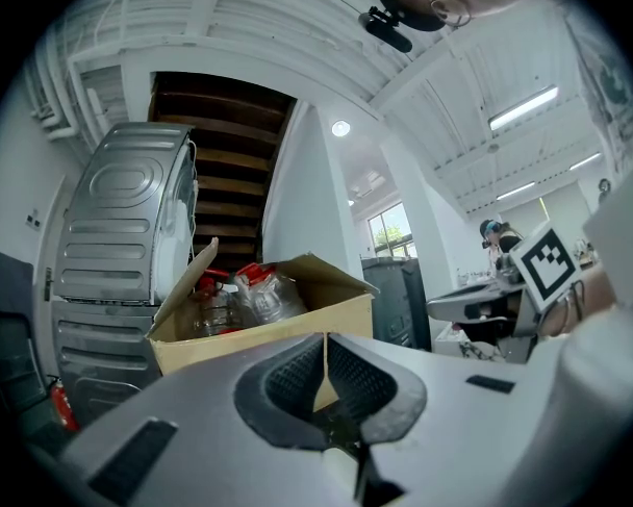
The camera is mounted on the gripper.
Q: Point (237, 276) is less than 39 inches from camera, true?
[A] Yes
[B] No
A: A
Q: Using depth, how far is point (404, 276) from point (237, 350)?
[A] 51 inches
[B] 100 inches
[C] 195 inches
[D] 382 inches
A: A
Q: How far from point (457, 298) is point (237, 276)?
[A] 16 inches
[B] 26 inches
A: B
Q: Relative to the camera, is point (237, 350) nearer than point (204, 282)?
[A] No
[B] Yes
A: B
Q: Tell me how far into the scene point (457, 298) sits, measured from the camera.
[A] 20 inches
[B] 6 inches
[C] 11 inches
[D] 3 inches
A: B
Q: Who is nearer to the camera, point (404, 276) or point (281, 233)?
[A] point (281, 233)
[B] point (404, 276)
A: B
